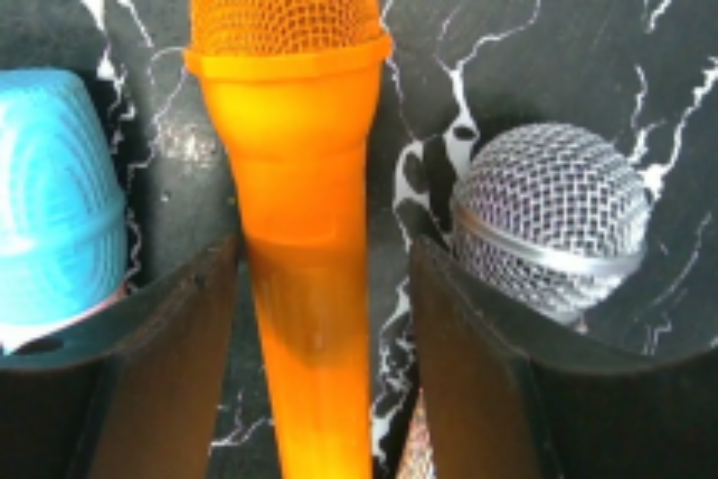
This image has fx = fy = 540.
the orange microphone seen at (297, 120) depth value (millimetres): 118
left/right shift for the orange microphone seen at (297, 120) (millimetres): left: 5
